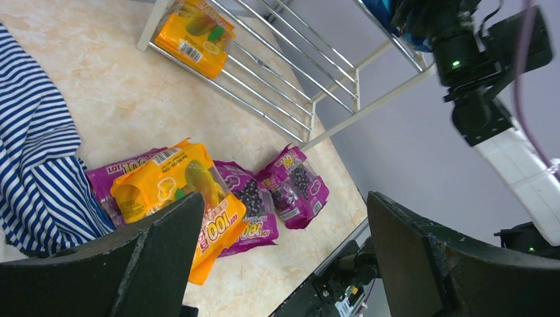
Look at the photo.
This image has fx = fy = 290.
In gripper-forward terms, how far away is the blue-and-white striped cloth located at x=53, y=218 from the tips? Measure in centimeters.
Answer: 8.8cm
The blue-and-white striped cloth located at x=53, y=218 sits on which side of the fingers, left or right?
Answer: Left
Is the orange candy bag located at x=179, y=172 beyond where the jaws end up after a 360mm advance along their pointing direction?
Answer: Nope
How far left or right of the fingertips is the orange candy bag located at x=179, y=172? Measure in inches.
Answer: 5.8in left
